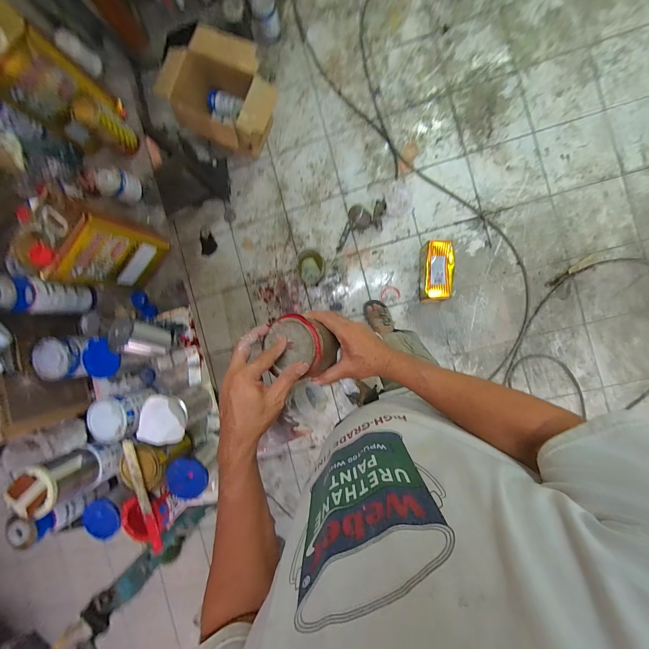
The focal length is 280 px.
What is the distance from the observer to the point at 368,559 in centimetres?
21.6

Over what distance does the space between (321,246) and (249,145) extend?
0.551 metres

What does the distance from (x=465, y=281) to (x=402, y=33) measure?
1194 millimetres

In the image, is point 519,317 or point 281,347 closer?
point 281,347

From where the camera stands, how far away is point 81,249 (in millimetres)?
570

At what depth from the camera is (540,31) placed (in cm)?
125.4

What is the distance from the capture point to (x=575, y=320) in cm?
125.9

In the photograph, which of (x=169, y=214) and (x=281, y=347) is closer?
(x=281, y=347)

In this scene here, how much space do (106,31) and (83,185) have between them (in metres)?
1.145

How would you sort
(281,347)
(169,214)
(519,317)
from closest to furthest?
(281,347) → (519,317) → (169,214)

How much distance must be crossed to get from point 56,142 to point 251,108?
705mm

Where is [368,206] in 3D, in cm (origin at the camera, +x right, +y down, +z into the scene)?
(21.5, -57.6, 137.7)

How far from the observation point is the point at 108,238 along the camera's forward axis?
0.598m

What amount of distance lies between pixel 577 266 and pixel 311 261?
1190 mm

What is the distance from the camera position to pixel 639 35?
119.1 centimetres

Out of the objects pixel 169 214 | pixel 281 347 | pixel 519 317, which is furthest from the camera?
pixel 169 214

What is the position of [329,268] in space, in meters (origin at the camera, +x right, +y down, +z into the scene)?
(0.023, -0.275, 1.387)

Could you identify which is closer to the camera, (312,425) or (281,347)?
(281,347)

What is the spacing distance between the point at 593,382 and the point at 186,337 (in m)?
1.661

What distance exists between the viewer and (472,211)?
1.302 m

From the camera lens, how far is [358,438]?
38.1 centimetres

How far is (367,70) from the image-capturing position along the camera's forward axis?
1347 mm

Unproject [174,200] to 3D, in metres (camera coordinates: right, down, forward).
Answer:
(-0.744, -0.619, 1.401)
